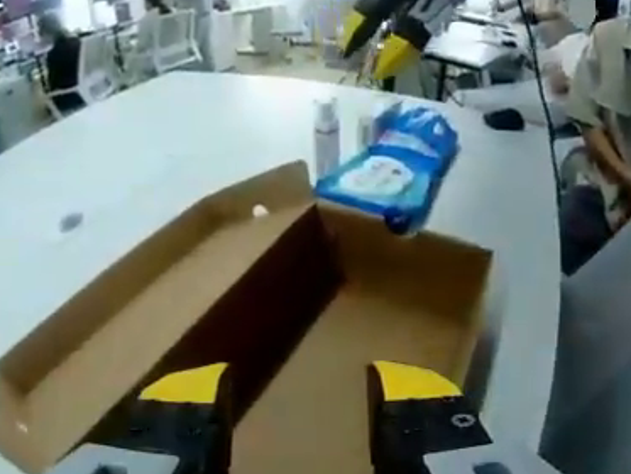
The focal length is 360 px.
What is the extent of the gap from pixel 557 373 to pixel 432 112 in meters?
0.432

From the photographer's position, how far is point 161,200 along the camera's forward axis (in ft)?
1.540

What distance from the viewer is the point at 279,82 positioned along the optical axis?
0.890m

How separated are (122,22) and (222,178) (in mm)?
3589

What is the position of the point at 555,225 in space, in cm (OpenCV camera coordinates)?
(32.6, -0.8, 40.5)

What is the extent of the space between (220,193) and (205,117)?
412mm

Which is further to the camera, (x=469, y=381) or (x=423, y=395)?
(x=469, y=381)

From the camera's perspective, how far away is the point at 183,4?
2773 millimetres

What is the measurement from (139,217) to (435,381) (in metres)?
0.444

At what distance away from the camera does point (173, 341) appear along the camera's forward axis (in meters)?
0.196

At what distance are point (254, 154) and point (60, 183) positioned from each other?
36.9cm

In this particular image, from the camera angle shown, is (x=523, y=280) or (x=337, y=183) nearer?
(x=523, y=280)

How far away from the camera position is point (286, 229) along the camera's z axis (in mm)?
275

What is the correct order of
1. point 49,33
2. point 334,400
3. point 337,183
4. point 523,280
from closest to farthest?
point 334,400, point 523,280, point 337,183, point 49,33

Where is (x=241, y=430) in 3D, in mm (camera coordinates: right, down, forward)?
(-54, 145, 234)

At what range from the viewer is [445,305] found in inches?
11.62

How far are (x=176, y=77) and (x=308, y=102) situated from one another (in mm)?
584

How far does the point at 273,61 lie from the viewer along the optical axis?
4109 mm

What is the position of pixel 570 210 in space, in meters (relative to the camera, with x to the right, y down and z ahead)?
(0.661, -0.053, 0.749)

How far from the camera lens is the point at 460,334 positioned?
0.951ft

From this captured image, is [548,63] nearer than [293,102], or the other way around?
[293,102]

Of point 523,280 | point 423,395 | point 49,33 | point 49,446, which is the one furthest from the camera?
point 49,33

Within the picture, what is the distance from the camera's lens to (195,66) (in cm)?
301.8
